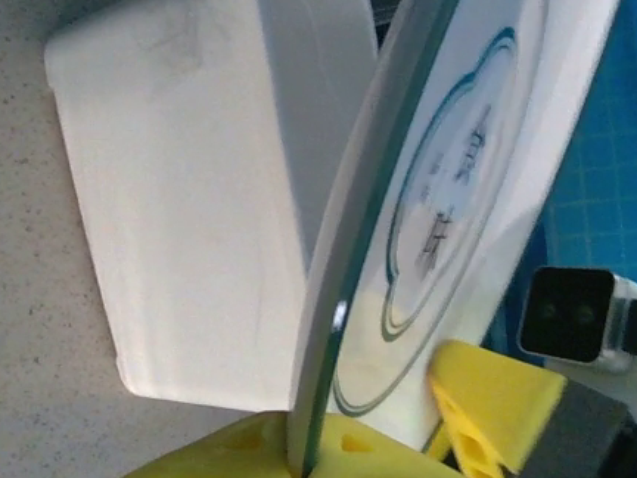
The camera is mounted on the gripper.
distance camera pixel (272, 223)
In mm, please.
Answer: About 318 mm
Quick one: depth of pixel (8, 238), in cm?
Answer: About 34.5 cm
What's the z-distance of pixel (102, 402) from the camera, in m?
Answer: About 0.407 m
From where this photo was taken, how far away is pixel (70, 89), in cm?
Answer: About 37.1 cm
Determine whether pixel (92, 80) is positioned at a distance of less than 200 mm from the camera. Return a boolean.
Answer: False
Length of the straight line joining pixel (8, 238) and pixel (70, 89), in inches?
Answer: About 4.2 in
